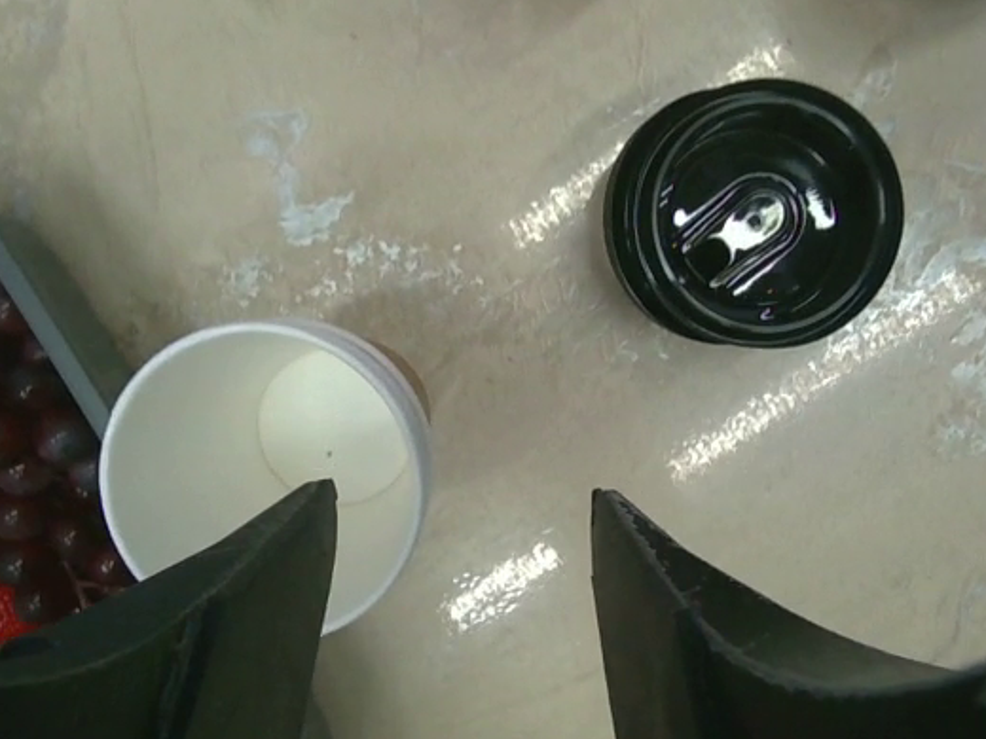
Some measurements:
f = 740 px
Looking at the picture, what's the actual width of the black lid? (in cm)

9.7 centimetres

In this picture, how far from the camera is the lidless tan cup at [247, 412]? (in cm)

27.1 centimetres

Can you tell how far the black lid is from the camera? (in cm)

26.0 centimetres

